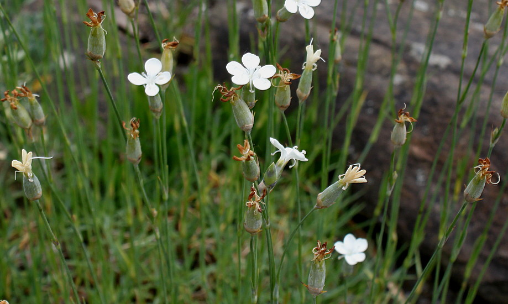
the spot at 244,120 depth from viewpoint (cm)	26.9
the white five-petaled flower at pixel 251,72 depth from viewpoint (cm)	26.8
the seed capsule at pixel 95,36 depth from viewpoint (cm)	27.0
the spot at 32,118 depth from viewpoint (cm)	31.7
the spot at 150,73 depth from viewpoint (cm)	27.6
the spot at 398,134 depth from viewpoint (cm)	30.4
